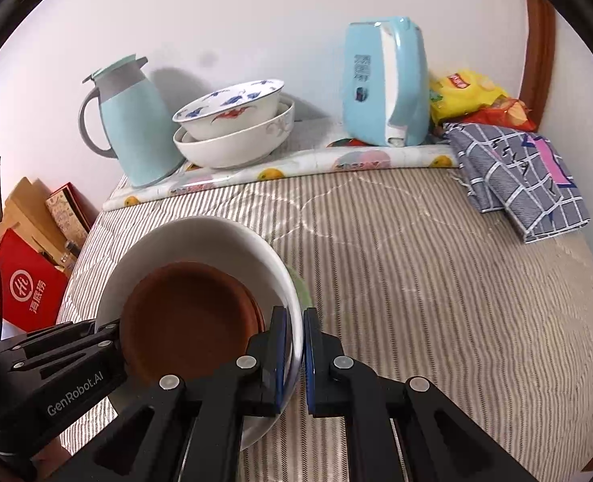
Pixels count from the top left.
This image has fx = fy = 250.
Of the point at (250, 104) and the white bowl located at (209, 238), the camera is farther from the point at (250, 104).
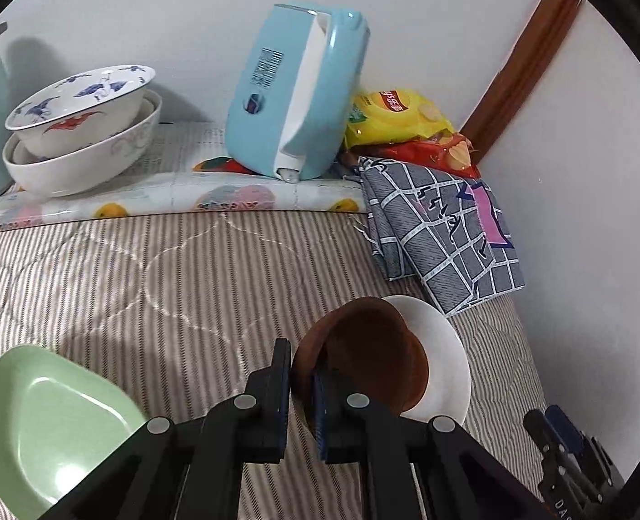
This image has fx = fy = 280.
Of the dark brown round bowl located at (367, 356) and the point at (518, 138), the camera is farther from the point at (518, 138).
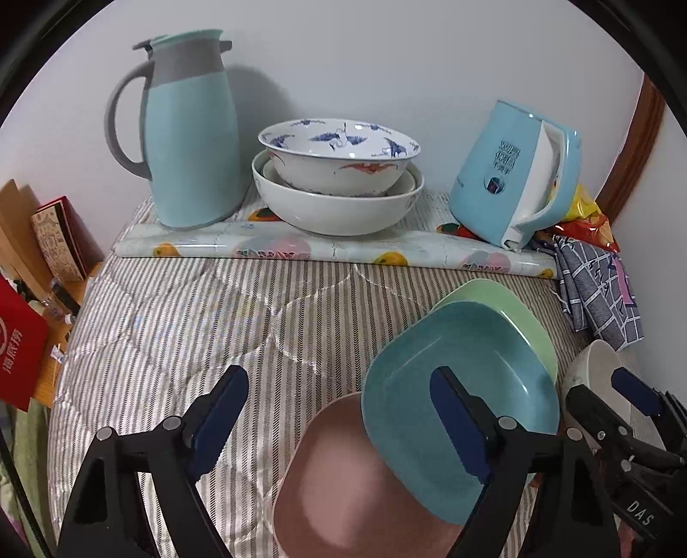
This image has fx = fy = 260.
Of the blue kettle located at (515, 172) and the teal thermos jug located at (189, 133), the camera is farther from the blue kettle.
